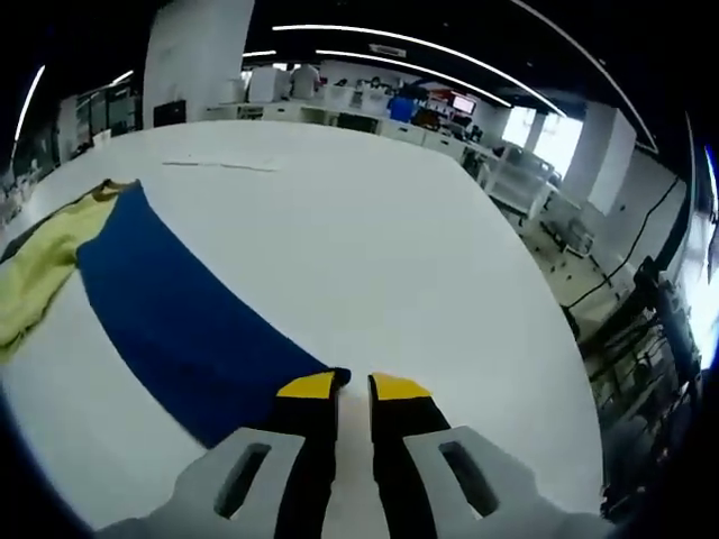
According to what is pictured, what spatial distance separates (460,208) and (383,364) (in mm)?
338

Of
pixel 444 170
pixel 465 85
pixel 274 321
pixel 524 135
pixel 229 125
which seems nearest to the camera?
pixel 274 321

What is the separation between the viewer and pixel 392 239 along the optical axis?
0.26 metres

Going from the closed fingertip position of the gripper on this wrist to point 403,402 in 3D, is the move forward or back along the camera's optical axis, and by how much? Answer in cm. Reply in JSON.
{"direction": "back", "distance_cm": 4.8}

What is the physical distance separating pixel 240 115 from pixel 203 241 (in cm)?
371.7

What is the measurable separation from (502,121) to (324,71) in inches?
168.55

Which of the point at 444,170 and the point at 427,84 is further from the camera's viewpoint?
the point at 427,84

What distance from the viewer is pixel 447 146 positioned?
1.85m

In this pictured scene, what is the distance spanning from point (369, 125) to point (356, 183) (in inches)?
111.92

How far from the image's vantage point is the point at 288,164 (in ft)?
1.29

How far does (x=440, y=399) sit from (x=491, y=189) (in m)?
1.94

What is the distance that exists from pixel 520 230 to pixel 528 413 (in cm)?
228.9

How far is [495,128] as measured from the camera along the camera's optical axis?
379.4 centimetres

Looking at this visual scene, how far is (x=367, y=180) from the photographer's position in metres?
0.39

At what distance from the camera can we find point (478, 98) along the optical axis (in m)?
3.62

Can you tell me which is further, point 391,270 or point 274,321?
point 391,270

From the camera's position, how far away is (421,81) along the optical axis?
3.88m

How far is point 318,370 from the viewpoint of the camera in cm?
13.3

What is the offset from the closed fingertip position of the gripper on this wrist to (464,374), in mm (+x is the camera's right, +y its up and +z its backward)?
(67, -19, -20)

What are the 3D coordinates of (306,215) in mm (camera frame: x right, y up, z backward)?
(-57, 64, -266)

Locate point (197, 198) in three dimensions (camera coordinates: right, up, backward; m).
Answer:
(-0.214, 0.099, -0.261)

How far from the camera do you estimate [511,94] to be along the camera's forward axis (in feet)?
10.70

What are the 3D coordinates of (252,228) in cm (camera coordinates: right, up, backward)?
(-10.8, 4.4, -23.0)

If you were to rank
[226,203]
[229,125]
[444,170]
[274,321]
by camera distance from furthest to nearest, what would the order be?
[229,125] > [444,170] > [226,203] > [274,321]

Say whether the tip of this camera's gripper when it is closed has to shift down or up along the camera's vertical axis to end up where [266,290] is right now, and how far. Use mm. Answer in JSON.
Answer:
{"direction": "up", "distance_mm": 40}

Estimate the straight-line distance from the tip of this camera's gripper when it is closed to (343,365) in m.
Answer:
0.02
